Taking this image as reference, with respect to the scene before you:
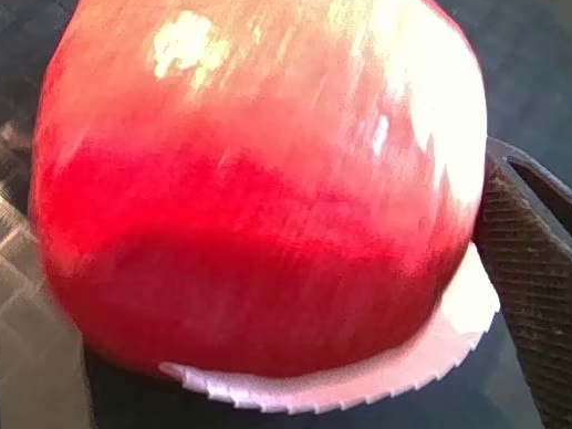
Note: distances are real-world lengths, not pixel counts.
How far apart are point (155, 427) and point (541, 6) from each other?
16.1cm

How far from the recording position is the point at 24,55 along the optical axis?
173 millimetres

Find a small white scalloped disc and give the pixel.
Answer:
[357,377]

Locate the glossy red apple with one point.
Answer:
(258, 149)

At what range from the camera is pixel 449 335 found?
0.147 meters

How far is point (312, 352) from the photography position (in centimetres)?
10.9

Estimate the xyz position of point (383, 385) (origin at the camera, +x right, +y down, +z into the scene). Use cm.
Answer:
(1.7, 3.1, 14.0)

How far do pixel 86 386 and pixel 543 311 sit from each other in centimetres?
8.8

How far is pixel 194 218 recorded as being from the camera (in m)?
0.095

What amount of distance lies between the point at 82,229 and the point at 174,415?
0.205 feet

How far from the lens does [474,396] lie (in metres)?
0.166

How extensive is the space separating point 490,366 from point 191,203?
99 mm

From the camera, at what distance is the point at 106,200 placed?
0.097 m

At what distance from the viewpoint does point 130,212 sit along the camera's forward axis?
0.315ft

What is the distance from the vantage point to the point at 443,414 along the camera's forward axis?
16.3 centimetres

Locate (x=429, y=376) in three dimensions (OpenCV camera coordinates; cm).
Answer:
(2.6, 3.0, 14.5)

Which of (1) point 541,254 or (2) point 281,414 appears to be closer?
(1) point 541,254
